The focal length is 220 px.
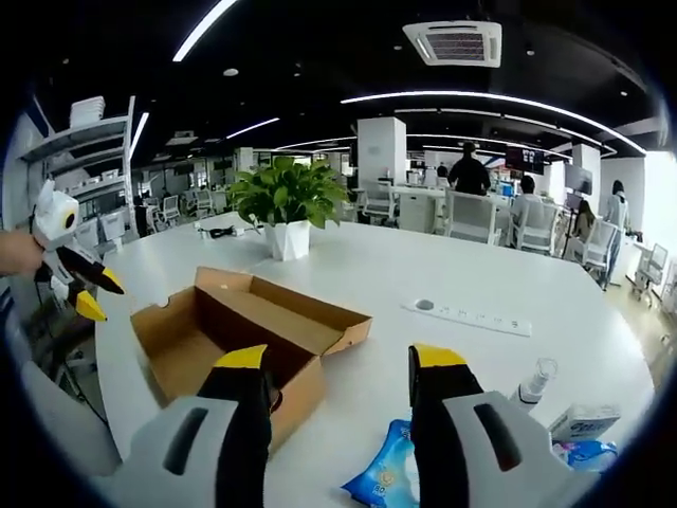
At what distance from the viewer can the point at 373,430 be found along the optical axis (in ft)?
0.656

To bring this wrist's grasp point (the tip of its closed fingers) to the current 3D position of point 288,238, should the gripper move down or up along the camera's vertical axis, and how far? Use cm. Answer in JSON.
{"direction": "up", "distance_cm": 9.2}

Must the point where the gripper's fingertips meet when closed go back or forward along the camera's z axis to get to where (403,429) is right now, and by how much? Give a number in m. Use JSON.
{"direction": "forward", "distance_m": 0.039}

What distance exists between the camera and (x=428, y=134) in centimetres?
539.3

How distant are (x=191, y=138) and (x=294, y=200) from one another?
640.8 cm

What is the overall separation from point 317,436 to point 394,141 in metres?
5.971

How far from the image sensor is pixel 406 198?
3.105m

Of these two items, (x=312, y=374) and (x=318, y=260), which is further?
(x=318, y=260)

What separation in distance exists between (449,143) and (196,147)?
744.8cm

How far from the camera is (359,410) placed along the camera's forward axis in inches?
9.09

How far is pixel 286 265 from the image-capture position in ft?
2.212

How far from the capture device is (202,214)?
204.76 inches

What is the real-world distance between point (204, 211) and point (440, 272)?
6.229 m

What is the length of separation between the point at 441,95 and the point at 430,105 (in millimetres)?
664

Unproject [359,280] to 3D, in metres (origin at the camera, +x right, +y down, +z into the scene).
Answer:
(0.049, 0.078, 0.569)

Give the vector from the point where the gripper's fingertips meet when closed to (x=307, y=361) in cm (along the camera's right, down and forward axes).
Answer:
(-4.8, 7.0, 10.1)

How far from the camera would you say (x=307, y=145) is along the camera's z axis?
18.611ft

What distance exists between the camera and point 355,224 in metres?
1.146

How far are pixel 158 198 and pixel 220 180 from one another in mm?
2073

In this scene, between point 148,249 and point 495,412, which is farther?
point 148,249

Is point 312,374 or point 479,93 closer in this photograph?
point 312,374

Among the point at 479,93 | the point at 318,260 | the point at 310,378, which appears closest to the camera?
the point at 310,378

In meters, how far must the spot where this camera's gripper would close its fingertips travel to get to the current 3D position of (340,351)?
0.237

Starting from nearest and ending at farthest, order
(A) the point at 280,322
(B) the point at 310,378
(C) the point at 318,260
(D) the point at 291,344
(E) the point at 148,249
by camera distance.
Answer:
(B) the point at 310,378
(D) the point at 291,344
(A) the point at 280,322
(C) the point at 318,260
(E) the point at 148,249

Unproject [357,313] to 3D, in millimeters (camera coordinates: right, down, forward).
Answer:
(28, 106, 365)

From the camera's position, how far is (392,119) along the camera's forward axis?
4.967 metres

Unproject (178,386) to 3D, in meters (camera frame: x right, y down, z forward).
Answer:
(-0.246, 0.207, 0.223)
